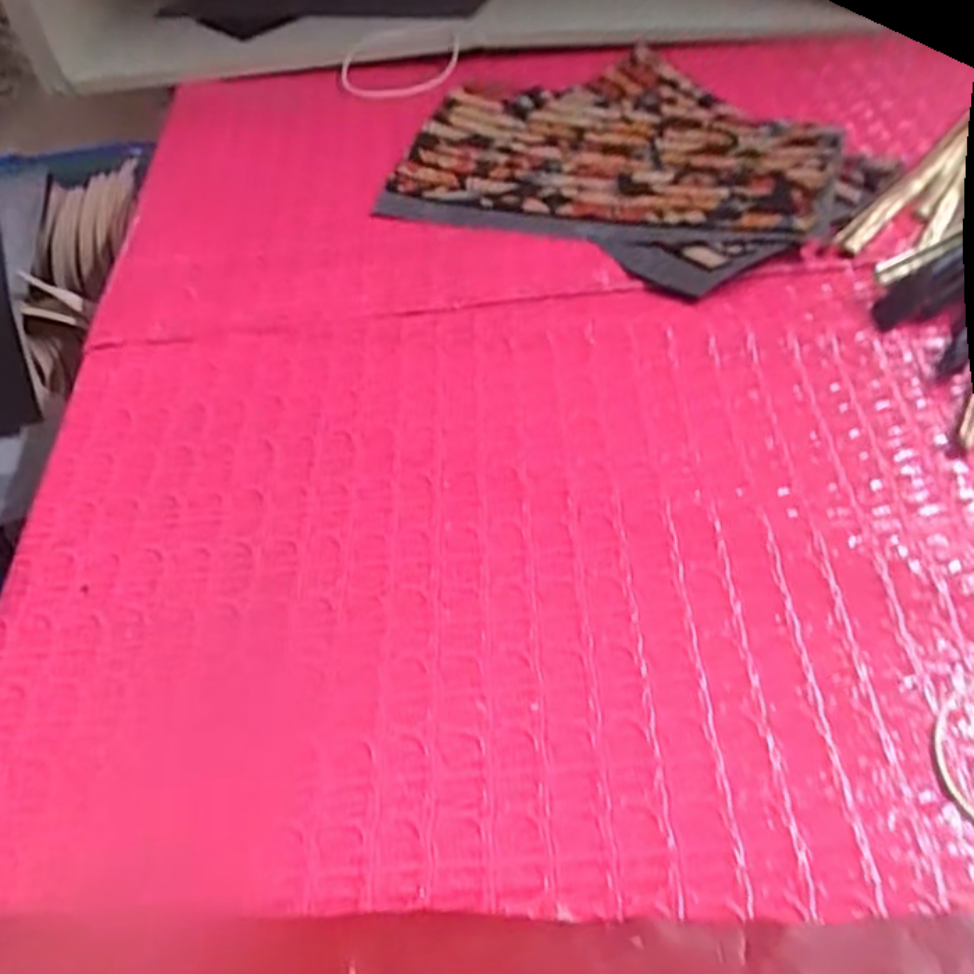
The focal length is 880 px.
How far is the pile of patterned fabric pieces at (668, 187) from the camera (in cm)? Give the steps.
Edge pixels: (434, 109), (849, 221)
True size ≈ 21.0 cm
Size in pixels = √((849 − 434)² + (221 − 109)²) = 430 px
Distance from the camera = focal length × true size / size in pixels = 880 × 21.0 / 430 = 43.0 cm
